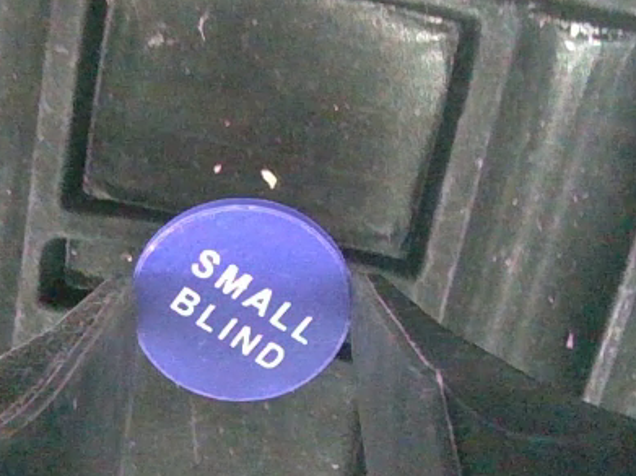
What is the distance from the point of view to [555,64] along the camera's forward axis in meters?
0.187

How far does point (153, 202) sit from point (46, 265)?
0.033 meters

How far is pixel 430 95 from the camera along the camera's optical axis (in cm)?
18.8

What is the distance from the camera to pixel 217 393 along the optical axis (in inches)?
6.21

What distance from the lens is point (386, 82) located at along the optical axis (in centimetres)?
18.7

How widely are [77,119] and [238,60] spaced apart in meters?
0.045

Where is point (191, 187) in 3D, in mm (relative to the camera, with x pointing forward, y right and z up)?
(191, -35, 14)

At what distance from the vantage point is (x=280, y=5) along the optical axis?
0.180m

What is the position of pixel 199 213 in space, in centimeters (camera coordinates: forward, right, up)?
(14.2, -2.4, 0.5)

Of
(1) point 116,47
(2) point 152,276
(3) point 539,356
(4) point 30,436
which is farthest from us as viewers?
(3) point 539,356

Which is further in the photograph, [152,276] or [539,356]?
[539,356]

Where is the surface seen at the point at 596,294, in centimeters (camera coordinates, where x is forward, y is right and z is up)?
(18.9, 7.1, -1.4)

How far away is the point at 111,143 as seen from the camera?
0.613 ft

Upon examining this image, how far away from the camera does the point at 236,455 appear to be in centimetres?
21.7

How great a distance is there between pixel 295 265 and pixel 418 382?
0.062 metres

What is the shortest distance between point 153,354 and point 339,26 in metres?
0.095

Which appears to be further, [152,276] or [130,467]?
[130,467]

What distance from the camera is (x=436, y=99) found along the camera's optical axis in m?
0.188

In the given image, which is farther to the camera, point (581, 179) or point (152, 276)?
point (581, 179)

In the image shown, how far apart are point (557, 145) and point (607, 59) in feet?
0.082

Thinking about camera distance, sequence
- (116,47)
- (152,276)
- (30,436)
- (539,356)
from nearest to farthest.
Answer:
(30,436)
(152,276)
(116,47)
(539,356)

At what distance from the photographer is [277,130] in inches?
7.45

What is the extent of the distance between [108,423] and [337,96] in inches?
4.29
